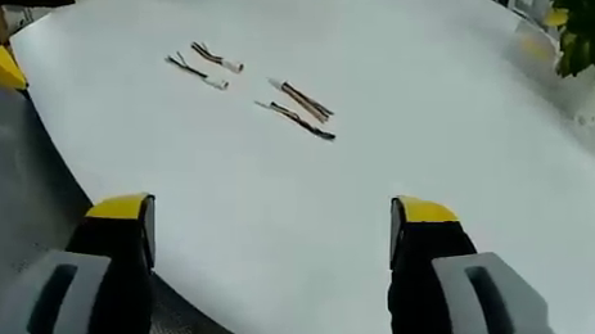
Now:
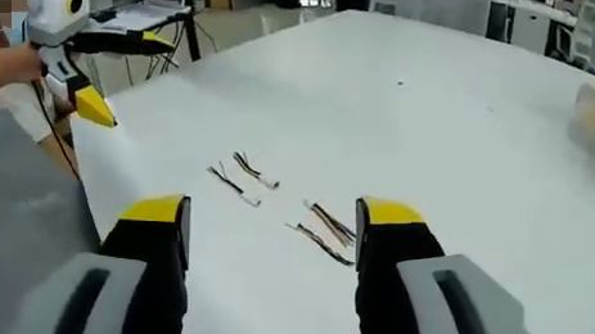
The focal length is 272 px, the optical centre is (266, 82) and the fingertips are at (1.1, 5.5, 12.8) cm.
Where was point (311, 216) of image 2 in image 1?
[281, 95]
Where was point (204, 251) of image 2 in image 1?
[170, 131]
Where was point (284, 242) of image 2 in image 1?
[255, 117]
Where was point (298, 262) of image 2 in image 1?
[272, 135]
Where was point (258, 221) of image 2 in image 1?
[226, 101]
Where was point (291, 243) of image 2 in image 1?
[262, 118]
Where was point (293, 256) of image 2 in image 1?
[266, 129]
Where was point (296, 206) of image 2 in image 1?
[263, 85]
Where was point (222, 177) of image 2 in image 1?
[182, 65]
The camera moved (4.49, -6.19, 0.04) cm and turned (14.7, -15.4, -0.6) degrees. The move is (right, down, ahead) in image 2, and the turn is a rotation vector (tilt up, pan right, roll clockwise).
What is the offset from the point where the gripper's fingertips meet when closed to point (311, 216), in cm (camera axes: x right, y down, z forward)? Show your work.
Same point in image 1: (281, 95)
Lens distortion: too large to triangulate
Depth by eye: about 27.9 cm
Right of the camera: about 5.2 cm
Down from the camera: about 15.3 cm
Offset = (right, down, depth) - fingertips = (5.2, 15.3, 27.9) - (1.1, 5.5, 12.8) = (4.1, 9.8, 15.1) cm
Would closing now pinch that exact spot? no
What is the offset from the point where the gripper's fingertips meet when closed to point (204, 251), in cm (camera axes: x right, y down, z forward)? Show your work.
Same point in image 1: (170, 131)
Lens distortion: too large to triangulate
Depth by eye: about 24.5 cm
Right of the camera: about -6.5 cm
Down from the camera: about 18.1 cm
Offset = (right, down, depth) - fingertips = (-6.5, 18.1, 24.5) - (1.1, 5.5, 12.8) = (-7.6, 12.6, 11.7) cm
Would closing now pinch that exact spot? no
